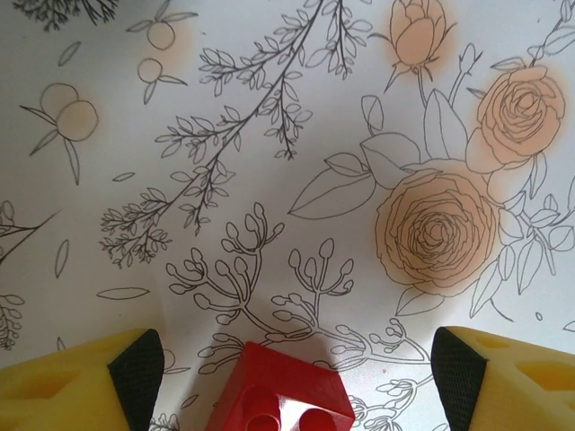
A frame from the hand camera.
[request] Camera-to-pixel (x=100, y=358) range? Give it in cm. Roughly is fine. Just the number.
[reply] 7
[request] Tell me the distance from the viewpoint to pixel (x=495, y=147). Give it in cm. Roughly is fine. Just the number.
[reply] 10
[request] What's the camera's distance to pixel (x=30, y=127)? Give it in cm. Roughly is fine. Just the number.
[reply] 9
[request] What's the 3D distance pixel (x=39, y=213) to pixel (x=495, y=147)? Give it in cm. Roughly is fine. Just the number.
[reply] 13
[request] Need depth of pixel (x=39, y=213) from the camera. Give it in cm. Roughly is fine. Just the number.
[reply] 9
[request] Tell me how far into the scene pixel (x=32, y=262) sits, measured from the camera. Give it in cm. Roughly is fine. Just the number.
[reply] 9
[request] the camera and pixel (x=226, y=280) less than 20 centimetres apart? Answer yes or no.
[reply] yes
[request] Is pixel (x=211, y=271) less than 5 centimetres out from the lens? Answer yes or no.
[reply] no
